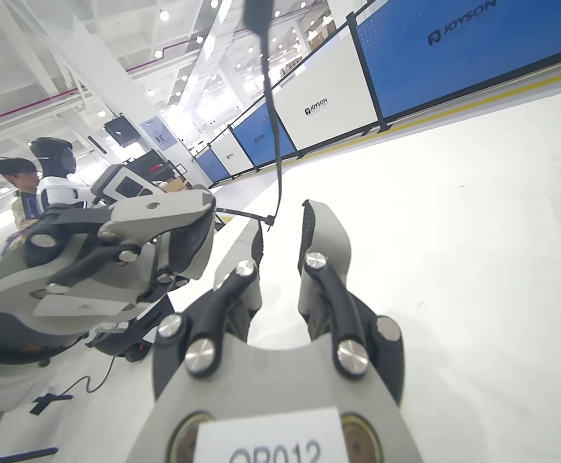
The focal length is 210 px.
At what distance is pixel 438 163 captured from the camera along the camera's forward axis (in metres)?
0.318

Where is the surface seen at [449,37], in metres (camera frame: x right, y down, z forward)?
(1.284, -1.426, 1.540)

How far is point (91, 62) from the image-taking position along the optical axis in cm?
429.6

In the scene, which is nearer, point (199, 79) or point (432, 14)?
point (432, 14)

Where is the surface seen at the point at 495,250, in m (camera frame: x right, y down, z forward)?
(0.190, 0.028, 0.178)

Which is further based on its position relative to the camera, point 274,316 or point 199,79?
point 199,79

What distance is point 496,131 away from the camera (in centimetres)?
30.1

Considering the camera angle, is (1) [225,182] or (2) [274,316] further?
(1) [225,182]

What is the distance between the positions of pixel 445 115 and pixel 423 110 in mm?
295

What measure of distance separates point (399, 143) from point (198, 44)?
8.350 meters

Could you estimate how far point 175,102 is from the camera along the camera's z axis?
20.639 feet

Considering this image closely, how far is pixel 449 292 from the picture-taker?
0.563 feet

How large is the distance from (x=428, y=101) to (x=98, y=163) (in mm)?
7008

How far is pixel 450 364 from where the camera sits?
13.6 cm

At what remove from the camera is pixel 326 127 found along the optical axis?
2702mm

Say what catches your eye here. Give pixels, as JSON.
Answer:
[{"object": "black zip tie", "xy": [274, 130]}]

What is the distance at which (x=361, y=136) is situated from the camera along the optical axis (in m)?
2.482

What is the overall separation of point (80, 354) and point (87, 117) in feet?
20.700
